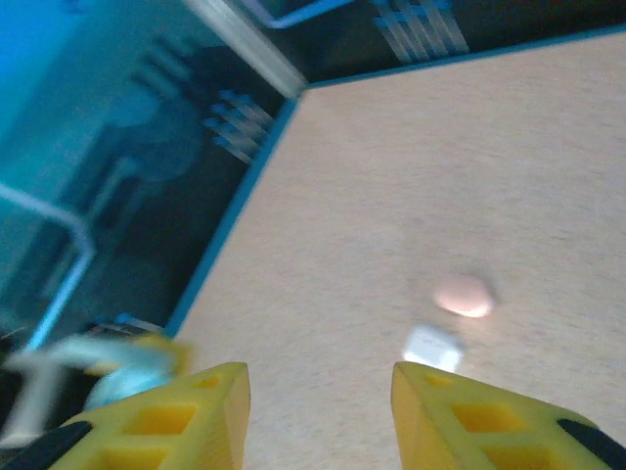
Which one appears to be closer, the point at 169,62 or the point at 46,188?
the point at 46,188

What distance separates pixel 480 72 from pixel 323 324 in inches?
16.66

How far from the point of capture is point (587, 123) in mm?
411

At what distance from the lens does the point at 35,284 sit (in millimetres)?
677

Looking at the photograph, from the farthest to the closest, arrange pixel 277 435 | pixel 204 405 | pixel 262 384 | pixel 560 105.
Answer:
pixel 262 384, pixel 277 435, pixel 560 105, pixel 204 405

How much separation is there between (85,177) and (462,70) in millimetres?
669

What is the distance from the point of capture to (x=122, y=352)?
0.17m

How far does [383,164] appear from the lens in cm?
59.4

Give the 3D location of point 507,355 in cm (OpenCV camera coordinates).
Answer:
(18.5, 11.2, 36.5)

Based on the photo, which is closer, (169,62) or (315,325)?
(315,325)

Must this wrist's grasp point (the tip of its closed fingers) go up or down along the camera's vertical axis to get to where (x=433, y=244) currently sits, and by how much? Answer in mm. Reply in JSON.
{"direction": "up", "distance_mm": 28}

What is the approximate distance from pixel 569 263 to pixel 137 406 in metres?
0.40

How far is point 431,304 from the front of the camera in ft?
1.45

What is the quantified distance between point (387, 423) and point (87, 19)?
784mm

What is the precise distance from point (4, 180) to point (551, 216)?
31.28 inches

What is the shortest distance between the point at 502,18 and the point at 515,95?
12.3 cm

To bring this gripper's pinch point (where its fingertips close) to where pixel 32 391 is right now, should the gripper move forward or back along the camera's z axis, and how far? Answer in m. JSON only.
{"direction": "forward", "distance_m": 0.123}

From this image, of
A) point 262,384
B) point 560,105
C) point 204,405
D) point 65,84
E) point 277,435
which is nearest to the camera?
point 204,405

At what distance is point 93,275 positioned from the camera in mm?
733

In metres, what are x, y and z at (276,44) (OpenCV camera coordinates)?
(-0.083, -0.422, 0.827)

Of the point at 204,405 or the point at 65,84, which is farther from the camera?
the point at 65,84

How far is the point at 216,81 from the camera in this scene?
0.81 metres

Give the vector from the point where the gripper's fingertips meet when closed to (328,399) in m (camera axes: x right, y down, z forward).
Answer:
(0.016, 0.166, 0.382)

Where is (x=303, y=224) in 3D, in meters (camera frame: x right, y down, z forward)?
(-0.018, -0.024, 0.662)

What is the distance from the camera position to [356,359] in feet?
1.55

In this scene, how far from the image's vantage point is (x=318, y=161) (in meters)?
0.72

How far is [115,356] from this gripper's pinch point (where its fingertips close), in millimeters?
123
